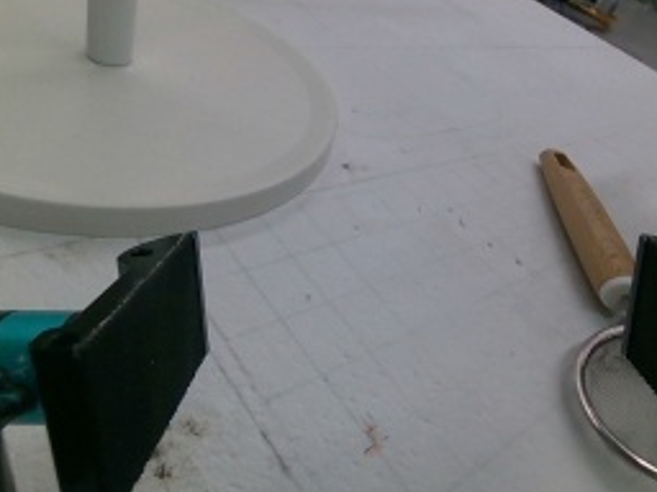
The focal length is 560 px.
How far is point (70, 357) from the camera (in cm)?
6.3
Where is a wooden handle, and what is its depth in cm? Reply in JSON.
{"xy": [601, 249], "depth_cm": 24.7}
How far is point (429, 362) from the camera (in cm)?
18.8
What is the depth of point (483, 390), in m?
0.186
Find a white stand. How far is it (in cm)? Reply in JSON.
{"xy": [34, 139], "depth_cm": 19.2}
